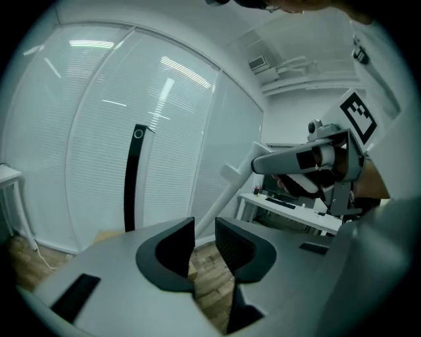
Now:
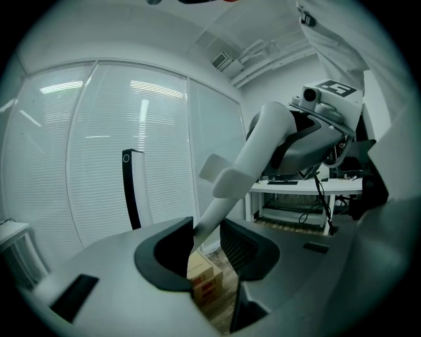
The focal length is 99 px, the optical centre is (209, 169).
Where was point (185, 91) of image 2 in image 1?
[214, 83]
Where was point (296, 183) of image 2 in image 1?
[293, 207]
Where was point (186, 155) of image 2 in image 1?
[196, 147]
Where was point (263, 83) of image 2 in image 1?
[292, 99]
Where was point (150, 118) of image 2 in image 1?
[171, 98]
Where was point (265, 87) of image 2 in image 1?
[293, 104]
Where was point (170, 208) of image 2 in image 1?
[165, 194]
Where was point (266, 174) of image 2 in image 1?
[267, 189]
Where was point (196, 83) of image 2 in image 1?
[227, 78]
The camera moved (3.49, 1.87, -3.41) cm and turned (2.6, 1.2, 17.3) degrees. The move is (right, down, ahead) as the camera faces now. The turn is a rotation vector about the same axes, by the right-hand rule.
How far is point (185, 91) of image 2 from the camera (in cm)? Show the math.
In image 1: (214, 83)
Lens distortion: too large to triangulate
Depth by eye ~ 104.9 cm
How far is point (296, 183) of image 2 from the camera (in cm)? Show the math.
In image 1: (293, 207)
Lens distortion: too large to triangulate
Depth by eye ~ 108.9 cm
